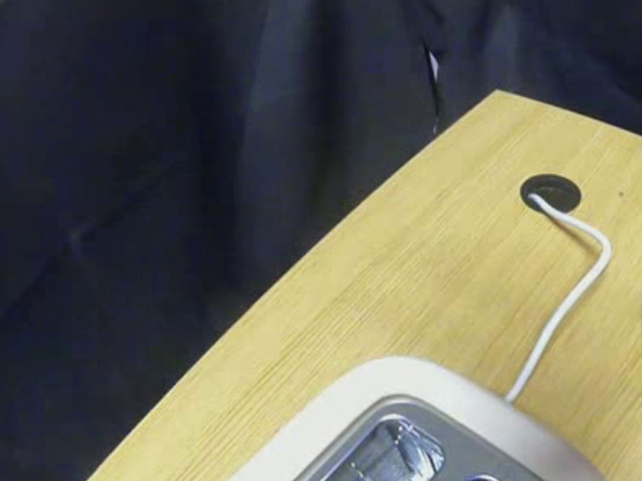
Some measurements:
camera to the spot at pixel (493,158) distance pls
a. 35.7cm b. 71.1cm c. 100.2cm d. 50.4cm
d
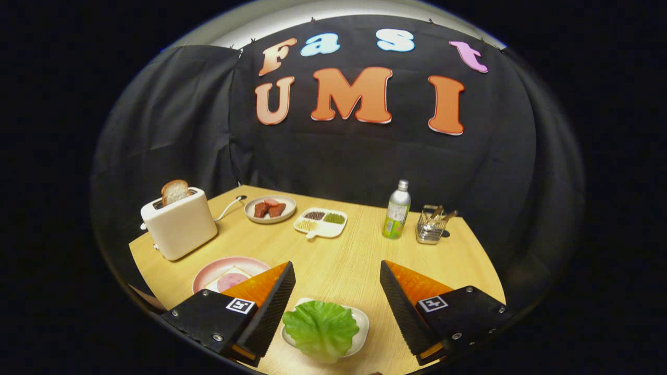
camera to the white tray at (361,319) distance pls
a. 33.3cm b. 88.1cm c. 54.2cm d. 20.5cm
d
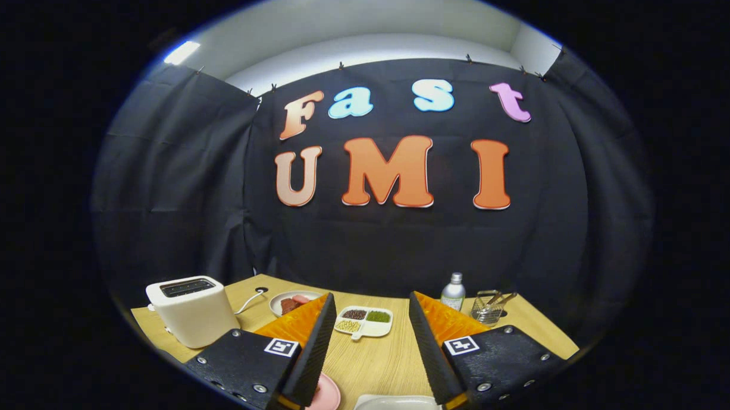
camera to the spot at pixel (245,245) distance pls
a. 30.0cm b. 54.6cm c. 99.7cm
c
